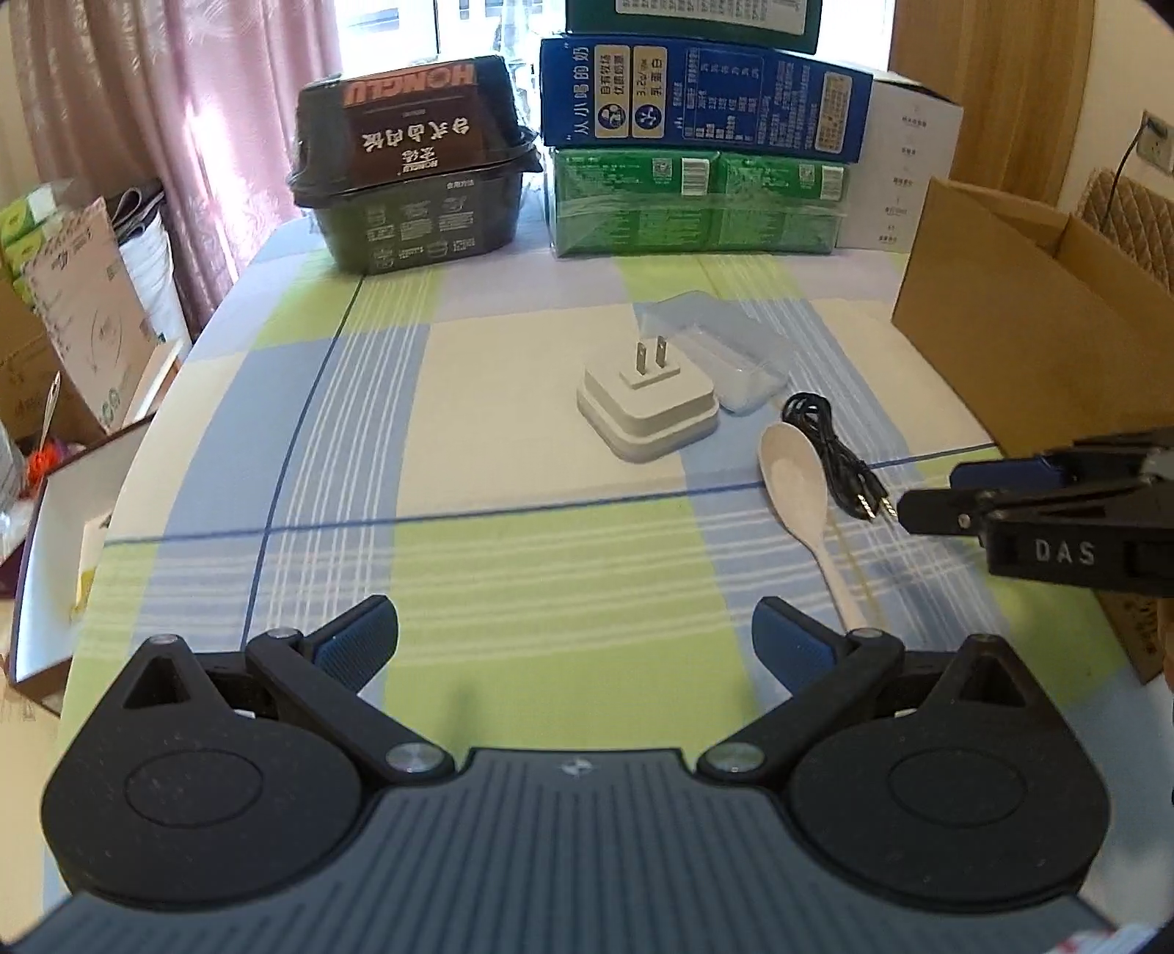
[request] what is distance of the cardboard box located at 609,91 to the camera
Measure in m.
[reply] 0.324 meters
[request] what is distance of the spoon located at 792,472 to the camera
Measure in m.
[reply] 0.255 meters
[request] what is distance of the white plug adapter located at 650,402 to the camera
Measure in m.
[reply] 0.263 meters
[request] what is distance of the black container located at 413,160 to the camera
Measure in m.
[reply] 0.336 meters
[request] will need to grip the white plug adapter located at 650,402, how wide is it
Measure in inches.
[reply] 2.5 inches
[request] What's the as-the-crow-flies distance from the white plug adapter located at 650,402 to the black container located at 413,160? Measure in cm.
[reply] 25.4 centimeters
